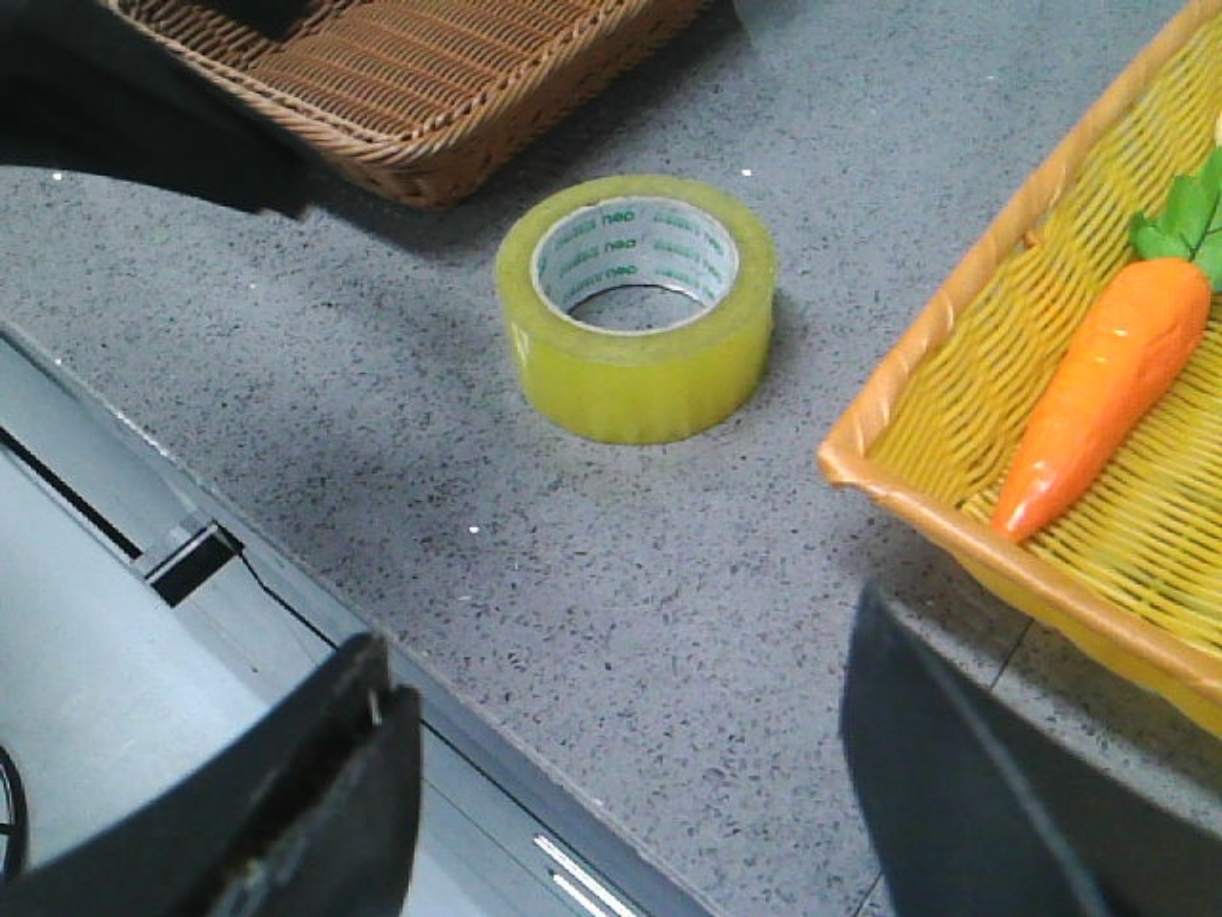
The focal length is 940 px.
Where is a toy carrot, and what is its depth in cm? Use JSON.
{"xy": [1142, 329], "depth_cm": 34.0}
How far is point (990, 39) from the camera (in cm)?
54.3
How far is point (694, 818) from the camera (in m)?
0.285
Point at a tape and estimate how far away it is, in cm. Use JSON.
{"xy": [625, 230], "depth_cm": 40.7}
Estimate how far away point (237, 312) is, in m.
0.435
